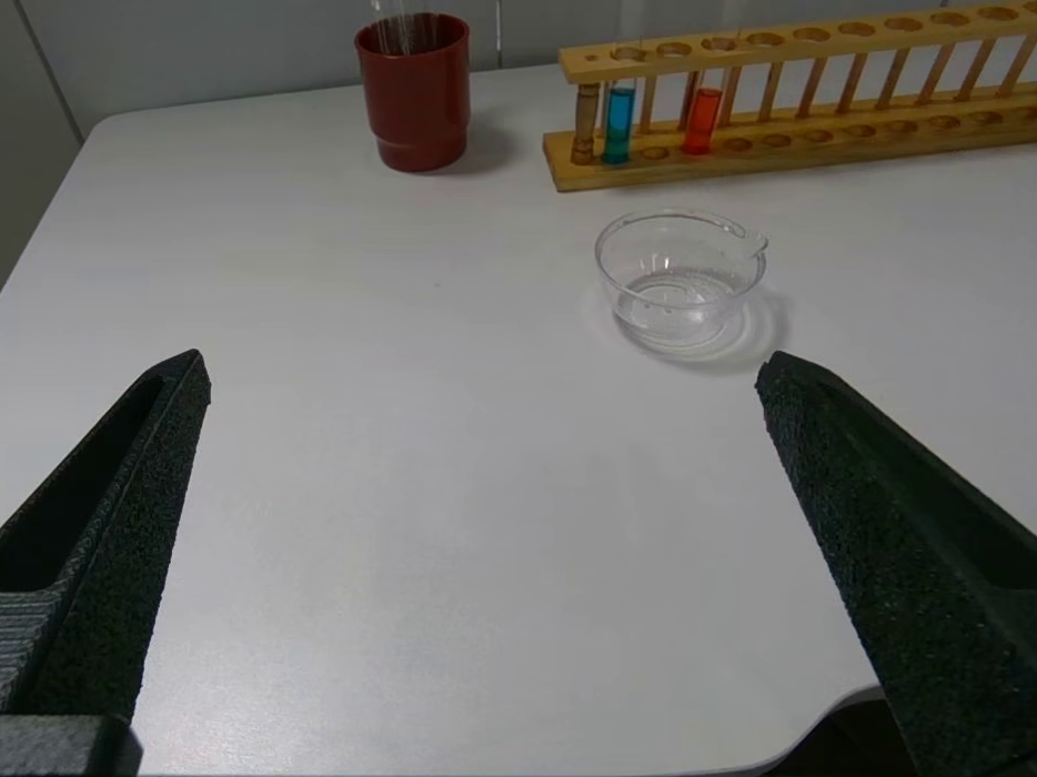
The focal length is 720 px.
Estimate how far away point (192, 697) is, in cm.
28.1
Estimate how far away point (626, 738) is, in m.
0.254
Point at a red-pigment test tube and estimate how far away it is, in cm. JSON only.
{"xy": [706, 98], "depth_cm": 47.4}
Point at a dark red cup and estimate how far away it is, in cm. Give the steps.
Position in the image: (415, 84)
Opposite edges: (367, 103), (467, 84)
Span in the image = √((467 - 367)² + (103 - 84)²) = 102 px
Physical span ≈ 7.3 cm
Depth = focal length × physical span / span in the image = 720 × 7.3 / 102 = 51.5 cm
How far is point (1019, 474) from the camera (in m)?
0.312
